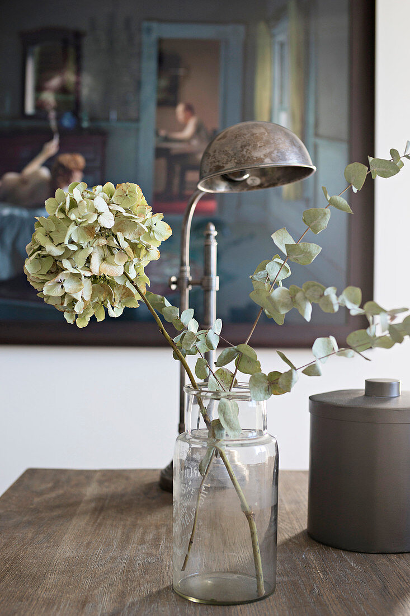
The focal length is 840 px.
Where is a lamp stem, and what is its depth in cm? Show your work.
Pixel: (185, 285)
Edge pixels: (179, 433), (198, 189)
Size in pixels = √((198 − 179)² + (433 − 189)²) = 245 px
Physical size ≈ 39.5 cm
Distance = focal length × physical size ÷ size in pixels = 840 × 39.5 ÷ 245 = 135.4 cm
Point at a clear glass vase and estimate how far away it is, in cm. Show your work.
Pixel: (225, 503)
Edge pixels: (225, 392), (225, 603)
Size in pixels = 603 − 392 = 211 px
Physical size ≈ 23.4 cm
Distance = focal length × physical size ÷ size in pixels = 840 × 23.4 ÷ 211 = 93.2 cm
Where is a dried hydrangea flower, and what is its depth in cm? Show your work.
Pixel: (94, 250)
Edge pixels: (51, 303), (141, 190)
Size in pixels = √((141 − 51)² + (303 − 190)²) = 144 px
Physical size ≈ 16.2 cm
Distance = focal length × physical size ÷ size in pixels = 840 × 16.2 ÷ 144 = 94.5 cm
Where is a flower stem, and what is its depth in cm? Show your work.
Pixel: (220, 451)
Edge pixels: (126, 274), (264, 592)
Size in pixels = √((264 − 126)² + (592 − 274)²) = 347 px
Physical size ≈ 38.2 cm
Distance = focal length × physical size ÷ size in pixels = 840 × 38.2 ÷ 347 = 92.5 cm
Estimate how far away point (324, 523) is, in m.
1.06
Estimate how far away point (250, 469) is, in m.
0.93
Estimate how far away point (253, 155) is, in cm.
111.8
